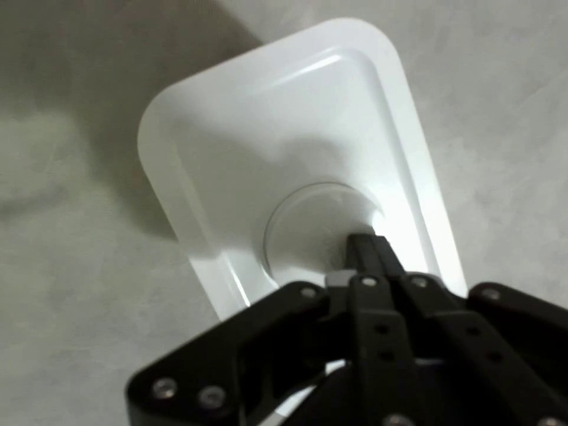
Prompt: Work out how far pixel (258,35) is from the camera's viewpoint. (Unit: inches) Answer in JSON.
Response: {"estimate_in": 11.9}

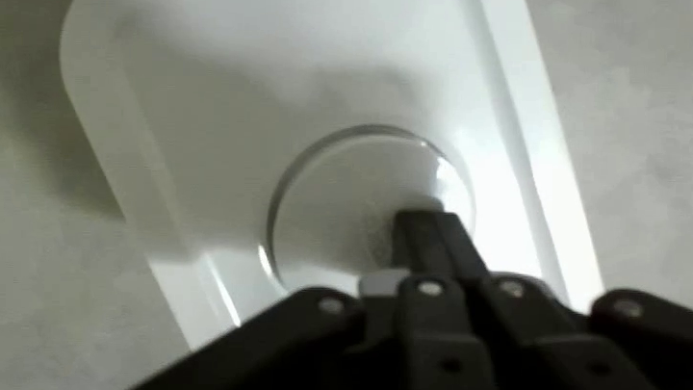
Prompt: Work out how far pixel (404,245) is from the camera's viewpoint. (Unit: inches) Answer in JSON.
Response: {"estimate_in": 6.1}

